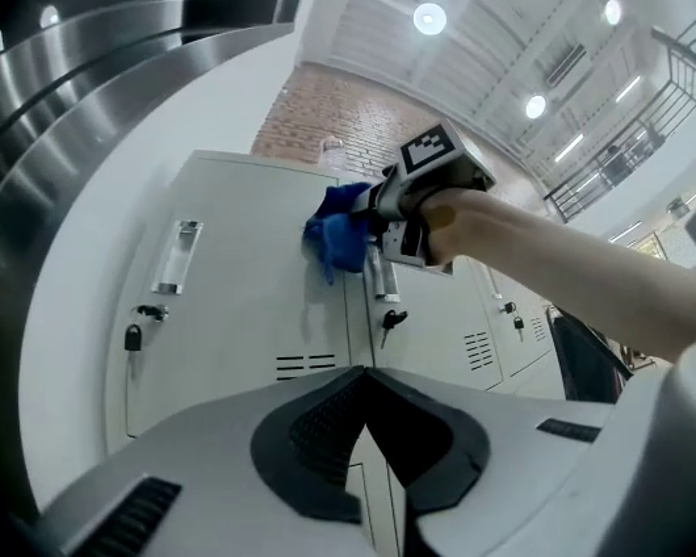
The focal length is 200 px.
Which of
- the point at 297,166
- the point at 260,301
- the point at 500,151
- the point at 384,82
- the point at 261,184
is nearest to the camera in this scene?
the point at 260,301

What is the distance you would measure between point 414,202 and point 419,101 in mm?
3773

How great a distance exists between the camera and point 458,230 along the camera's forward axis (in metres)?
0.157

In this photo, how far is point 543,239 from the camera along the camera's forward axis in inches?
4.32

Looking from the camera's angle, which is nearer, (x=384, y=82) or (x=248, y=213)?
(x=248, y=213)

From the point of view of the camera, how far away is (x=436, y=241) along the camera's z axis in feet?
0.580

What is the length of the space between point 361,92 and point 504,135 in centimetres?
407.5

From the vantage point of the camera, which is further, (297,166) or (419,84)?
(419,84)

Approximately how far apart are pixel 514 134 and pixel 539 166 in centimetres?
113.7

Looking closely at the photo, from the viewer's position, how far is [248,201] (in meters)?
0.277

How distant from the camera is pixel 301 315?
236mm

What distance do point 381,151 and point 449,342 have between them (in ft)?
4.543

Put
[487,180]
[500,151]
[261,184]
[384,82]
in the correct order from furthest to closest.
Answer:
1. [500,151]
2. [384,82]
3. [261,184]
4. [487,180]

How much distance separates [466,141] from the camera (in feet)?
0.489

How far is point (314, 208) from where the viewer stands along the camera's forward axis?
309mm

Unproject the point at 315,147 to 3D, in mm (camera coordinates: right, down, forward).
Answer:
(-202, -765, 1029)

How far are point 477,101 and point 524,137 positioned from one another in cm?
183.0

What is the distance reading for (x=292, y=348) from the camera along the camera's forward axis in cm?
21.7

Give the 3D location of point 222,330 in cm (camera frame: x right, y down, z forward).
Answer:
(-13.9, 5.8, 20.1)

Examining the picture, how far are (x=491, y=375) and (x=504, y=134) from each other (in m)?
5.764

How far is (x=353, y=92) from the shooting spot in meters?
1.692

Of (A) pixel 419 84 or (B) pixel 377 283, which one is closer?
(B) pixel 377 283

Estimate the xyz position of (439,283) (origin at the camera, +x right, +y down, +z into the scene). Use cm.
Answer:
(16.0, 0.9, 32.7)
